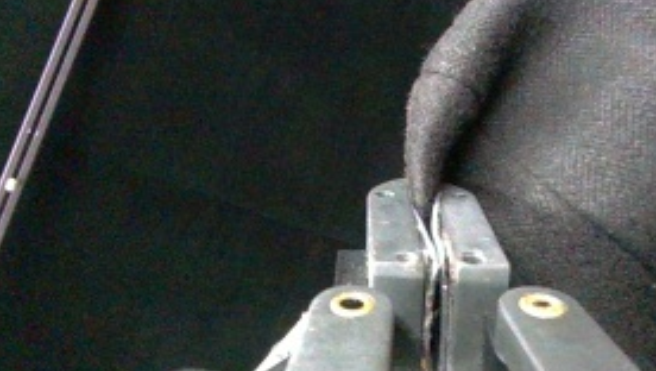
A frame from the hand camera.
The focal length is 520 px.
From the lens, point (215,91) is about 1.13 m away.
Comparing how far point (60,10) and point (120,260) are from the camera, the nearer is point (60,10).
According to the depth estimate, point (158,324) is 1.24 m from the camera.
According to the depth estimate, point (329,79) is 1.21 m from the camera.
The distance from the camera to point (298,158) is 1.23 m.
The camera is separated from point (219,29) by 1.10 m.
